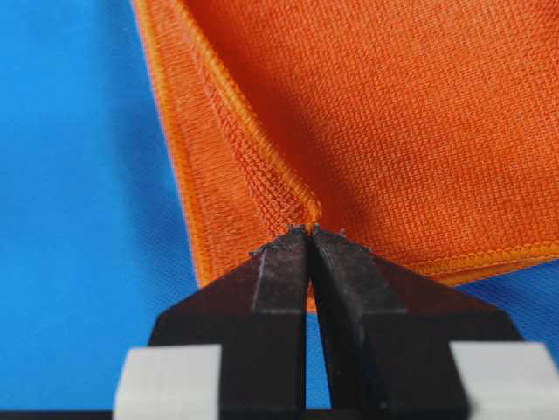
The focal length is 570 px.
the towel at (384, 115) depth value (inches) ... 7
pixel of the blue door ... not visible
